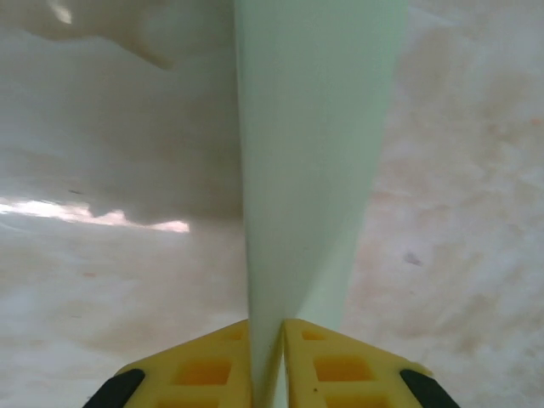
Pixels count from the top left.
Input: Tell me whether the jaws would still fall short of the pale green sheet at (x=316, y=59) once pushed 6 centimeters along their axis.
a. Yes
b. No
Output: b.
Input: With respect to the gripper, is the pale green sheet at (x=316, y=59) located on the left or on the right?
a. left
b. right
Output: b.
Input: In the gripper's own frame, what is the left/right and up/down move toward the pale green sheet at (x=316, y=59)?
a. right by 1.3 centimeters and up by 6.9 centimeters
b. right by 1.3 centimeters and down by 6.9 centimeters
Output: a.
